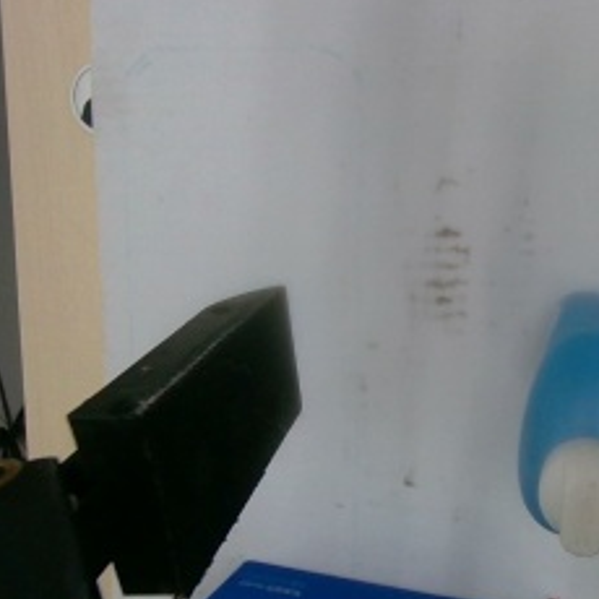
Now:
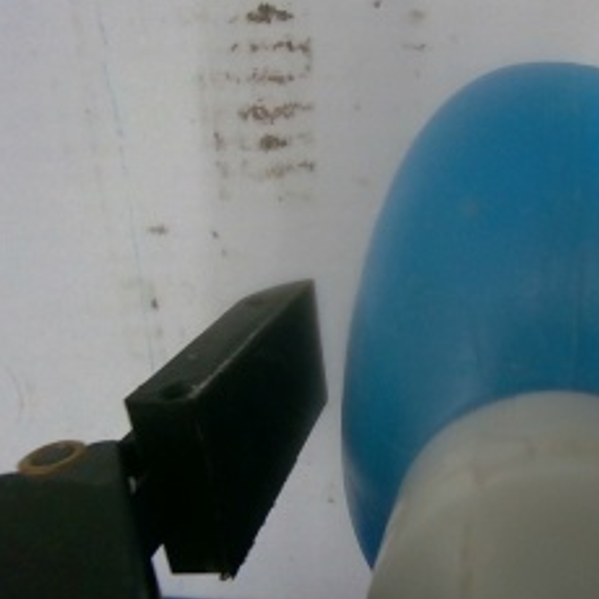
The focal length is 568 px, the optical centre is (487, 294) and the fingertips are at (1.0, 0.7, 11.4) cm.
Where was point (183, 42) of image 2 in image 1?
[399, 246]
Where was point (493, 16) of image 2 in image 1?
[571, 239]
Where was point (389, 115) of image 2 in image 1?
[510, 288]
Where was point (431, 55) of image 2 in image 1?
[535, 258]
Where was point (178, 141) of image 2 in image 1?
[389, 298]
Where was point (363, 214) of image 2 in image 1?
[491, 342]
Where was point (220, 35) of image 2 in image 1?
[418, 242]
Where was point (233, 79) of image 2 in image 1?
[424, 266]
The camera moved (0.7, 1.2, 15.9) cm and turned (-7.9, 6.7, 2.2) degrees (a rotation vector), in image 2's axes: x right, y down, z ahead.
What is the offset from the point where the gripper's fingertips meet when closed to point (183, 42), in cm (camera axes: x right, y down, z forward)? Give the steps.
Same point in image 1: (399, 246)
Lens distortion: small
Without the rotation = (399, 246) rotated by (7.9, -6.7, -2.2) degrees = (323, 168)
Shift in x = 323 − 183 = 140 px
Pixels from centre = 323 − 487 = -164 px
Depth = (focal length × move right − pixels from centre × move ahead) ÷ shift = (568 × 0.7 − (-164) × 15.9) ÷ 140 = (397.6 − (-2607.6)) ÷ 140 = 3005.2 ÷ 140 = 21.5 cm
Right of the camera ≈ -11.7 cm
Down from the camera ≈ -9.7 cm
Offset = (right, down, depth) − fingertips = (-11.7, -9.7, 21.5) − (1.0, 0.7, 11.4) = (-12.7, -10.4, 10.1) cm
Would closing now pinch that exact spot? no
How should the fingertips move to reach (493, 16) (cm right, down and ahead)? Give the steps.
Same point in image 1: (571, 239)
Lens distortion: small
Without the rotation = (571, 239) rotated by (7.9, -6.7, -2.2) degrees = (501, 157)
Shift in y = 157 − 16 = 141 px
Pixels from centre = 157 − 294 = -137 px
Depth = (focal length × move down − pixels from centre × move ahead) ÷ shift = (568 × 1.2 − (-137) × 15.9) ÷ 141 = (681.6 − (-2178.3)) ÷ 141 = 2859.9 ÷ 141 = 20.3 cm
Right of the camera = (x − centre x) × depth ÷ focal length = (493 − 487) × 20.3 ÷ 568 = 0.2 cm
Down from the camera = (y − centre y) × depth ÷ focal length = (16 − 294) × 20.3 ÷ 568 = -9.9 cm
Offset = (right, down, depth) − fingertips = (0.2, -9.9, 20.3) − (1.0, 0.7, 11.4) = (-0.8, -10.6, 8.9) cm
Would closing now pinch that exact spot? no
